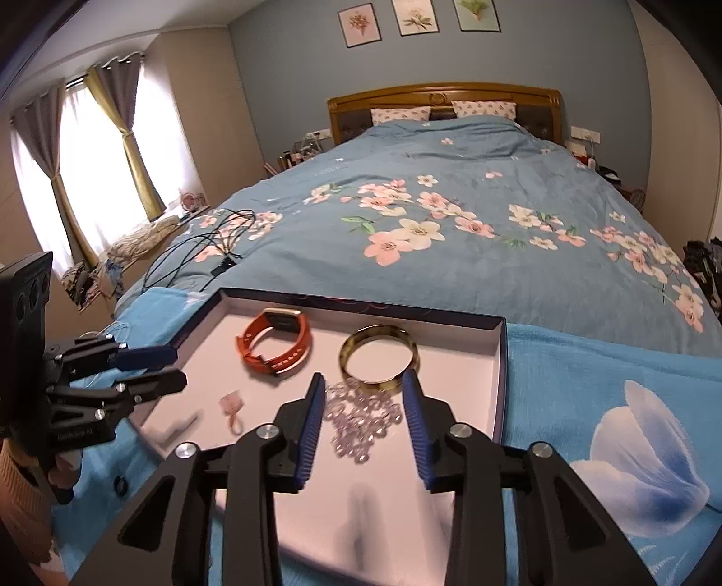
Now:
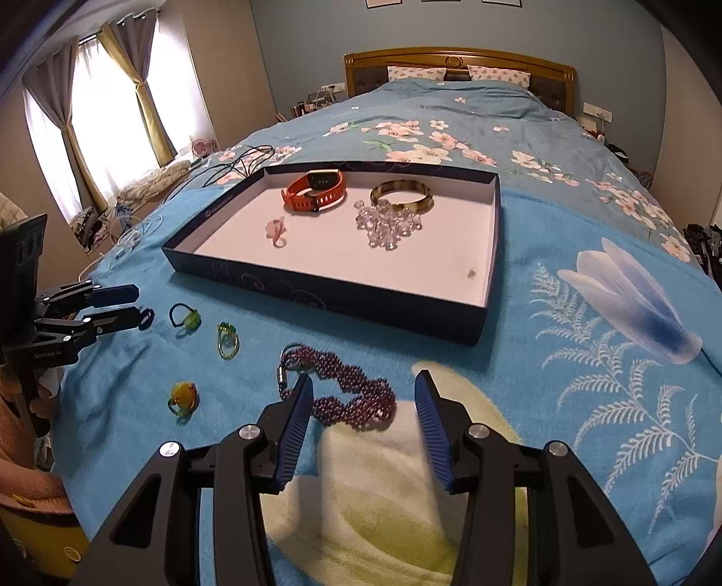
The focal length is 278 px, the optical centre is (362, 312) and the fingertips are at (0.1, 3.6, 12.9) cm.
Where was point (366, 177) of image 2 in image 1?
[336, 316]
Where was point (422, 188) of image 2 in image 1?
[405, 336]
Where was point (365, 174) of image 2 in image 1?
[334, 313]
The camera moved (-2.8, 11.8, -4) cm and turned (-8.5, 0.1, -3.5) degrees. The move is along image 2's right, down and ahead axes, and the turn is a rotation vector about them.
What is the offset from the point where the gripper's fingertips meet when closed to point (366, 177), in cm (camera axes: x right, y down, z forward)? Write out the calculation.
Same point in image 1: (336, 316)
Lens distortion: too large to triangulate
Depth ≈ 28.5 cm
Right of the camera ≈ 0.4 cm
Down from the camera ≈ -15.1 cm
Offset = (right, down, depth) - fingertips = (0.4, -15.1, 28.5) - (0.1, 3.6, 12.9) = (0.3, -18.7, 15.6) cm
Would the fingertips close on that exact spot? no
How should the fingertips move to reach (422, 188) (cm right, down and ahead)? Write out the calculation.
Same point in image 1: (405, 336)
Lens distortion: too large to triangulate
Depth ≈ 26.4 cm
Right of the camera ≈ 6.3 cm
Down from the camera ≈ -12.9 cm
Offset = (right, down, depth) - fingertips = (6.3, -12.9, 26.4) - (0.1, 3.6, 12.9) = (6.2, -16.5, 13.5) cm
Would the fingertips close on that exact spot? no
